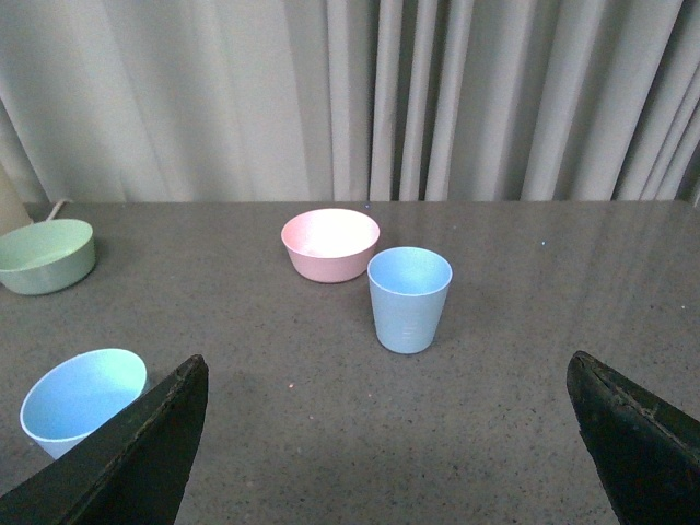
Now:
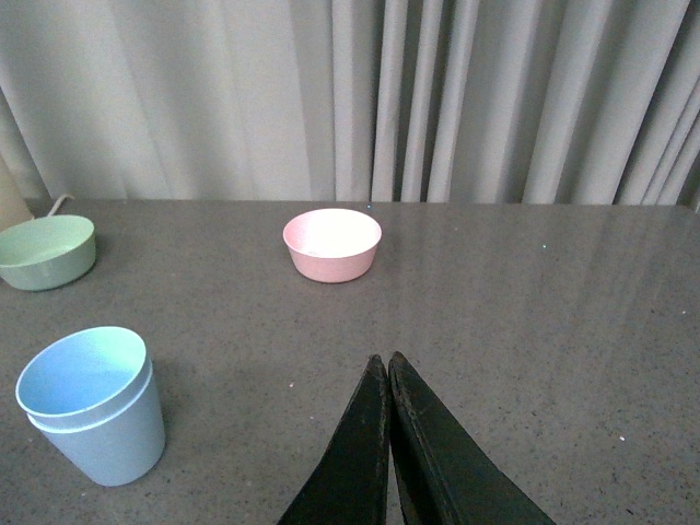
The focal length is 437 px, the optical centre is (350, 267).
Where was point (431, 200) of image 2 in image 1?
[429, 199]
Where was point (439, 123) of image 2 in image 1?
[436, 121]
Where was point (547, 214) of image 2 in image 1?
[545, 211]
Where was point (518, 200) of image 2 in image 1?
[517, 197]
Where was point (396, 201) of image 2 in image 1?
[394, 200]
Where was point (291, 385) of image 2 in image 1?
[291, 385]
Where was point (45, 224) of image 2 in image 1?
[44, 229]
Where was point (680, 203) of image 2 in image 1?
[679, 198]
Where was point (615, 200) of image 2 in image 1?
[614, 195]
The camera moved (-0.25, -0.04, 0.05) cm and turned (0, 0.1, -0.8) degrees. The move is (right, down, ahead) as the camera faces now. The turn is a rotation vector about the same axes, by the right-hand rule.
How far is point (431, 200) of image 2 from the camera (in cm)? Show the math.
In image 1: (429, 199)
Lens distortion: small
Without the rotation = (429, 199) rotated by (0, -0.1, 0.8) degrees = (429, 200)
Shift in x = 429 - 431 = -2 px, too small to triangulate
Depth: about 71.2 cm
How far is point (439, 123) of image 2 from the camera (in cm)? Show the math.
In image 1: (436, 121)
Lens distortion: small
Without the rotation = (436, 121) rotated by (0, -0.1, 0.8) degrees = (437, 122)
Shift in x = 437 - 439 = -2 px, too small to triangulate
Depth: about 63.1 cm
